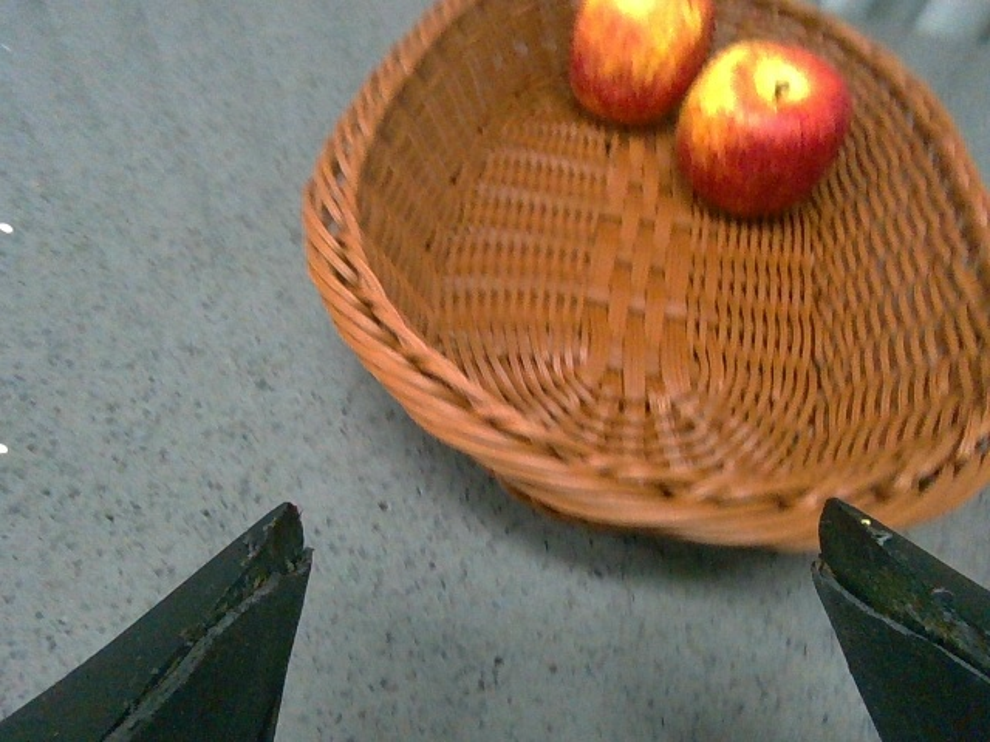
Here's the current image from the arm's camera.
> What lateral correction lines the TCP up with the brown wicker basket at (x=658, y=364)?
right: 5.3 cm
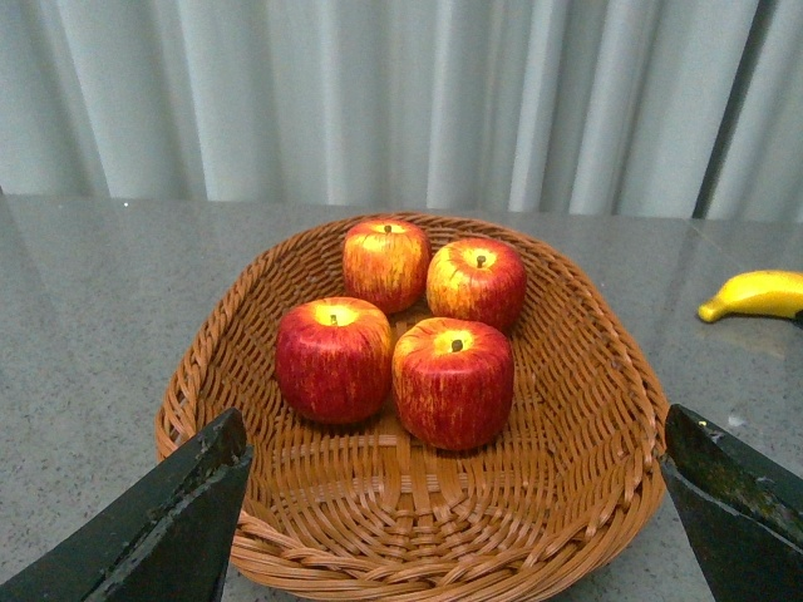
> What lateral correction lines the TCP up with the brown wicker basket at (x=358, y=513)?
left: 3.0 cm
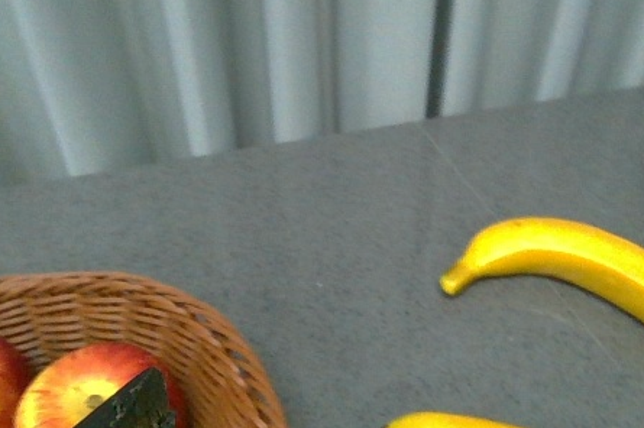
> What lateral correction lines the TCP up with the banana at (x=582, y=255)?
right: 15.1 cm
